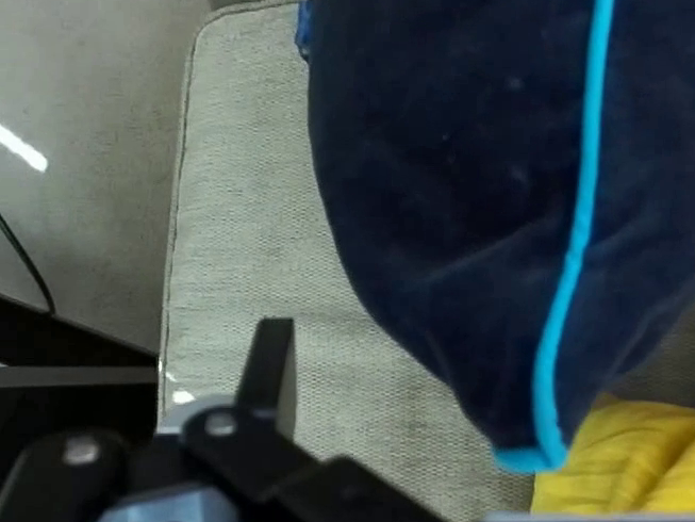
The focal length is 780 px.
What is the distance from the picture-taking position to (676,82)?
15.7 cm

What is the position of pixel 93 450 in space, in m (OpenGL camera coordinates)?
(-0.035, -0.026, -0.108)

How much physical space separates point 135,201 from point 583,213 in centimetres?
98.1

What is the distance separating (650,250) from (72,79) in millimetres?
1087

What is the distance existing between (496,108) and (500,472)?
393 millimetres

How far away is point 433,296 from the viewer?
0.170 m

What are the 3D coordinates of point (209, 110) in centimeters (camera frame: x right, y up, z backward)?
(-10.8, 11.9, -61.3)

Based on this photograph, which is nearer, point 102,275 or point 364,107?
point 364,107

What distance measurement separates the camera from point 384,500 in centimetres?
9.1

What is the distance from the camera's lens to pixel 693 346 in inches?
19.11

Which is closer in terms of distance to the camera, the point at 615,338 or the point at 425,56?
the point at 615,338

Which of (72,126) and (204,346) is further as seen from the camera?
(72,126)

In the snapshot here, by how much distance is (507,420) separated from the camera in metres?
0.147

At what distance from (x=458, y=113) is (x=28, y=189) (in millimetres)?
1058

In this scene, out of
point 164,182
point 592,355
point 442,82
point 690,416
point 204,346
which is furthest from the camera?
point 164,182

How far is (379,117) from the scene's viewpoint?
18.6cm

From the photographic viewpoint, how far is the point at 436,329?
6.56 inches

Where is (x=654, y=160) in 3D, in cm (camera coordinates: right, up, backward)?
(6.2, 2.0, -15.7)

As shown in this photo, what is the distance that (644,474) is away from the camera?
0.406 metres

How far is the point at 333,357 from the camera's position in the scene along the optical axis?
21.90 inches

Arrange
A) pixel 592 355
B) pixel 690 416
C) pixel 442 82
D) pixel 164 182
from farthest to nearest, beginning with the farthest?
pixel 164 182 > pixel 690 416 > pixel 442 82 > pixel 592 355

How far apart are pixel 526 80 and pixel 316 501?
10.6 cm

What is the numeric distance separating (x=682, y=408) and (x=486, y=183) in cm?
34.2
